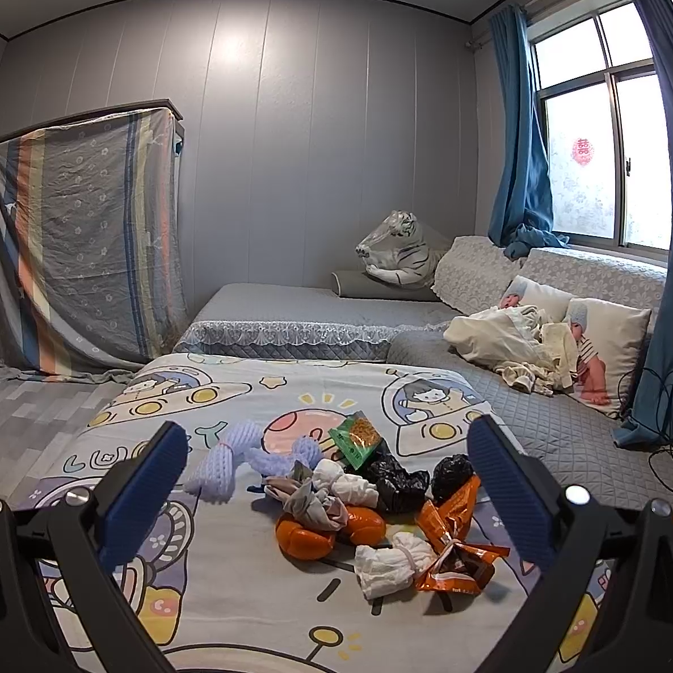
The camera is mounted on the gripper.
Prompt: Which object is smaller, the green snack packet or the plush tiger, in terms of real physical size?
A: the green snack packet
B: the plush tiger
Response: A

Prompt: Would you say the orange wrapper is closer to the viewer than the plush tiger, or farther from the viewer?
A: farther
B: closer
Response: B

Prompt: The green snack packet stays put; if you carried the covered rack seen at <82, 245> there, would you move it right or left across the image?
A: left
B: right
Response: B

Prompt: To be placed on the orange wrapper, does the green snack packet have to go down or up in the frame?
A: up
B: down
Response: B

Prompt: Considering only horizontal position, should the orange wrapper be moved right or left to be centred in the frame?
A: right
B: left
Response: B

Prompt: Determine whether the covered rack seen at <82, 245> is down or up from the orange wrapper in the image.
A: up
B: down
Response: A

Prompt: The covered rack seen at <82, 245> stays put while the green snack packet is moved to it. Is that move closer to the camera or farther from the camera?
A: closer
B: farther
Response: B

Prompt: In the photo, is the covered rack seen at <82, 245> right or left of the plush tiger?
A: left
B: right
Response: A

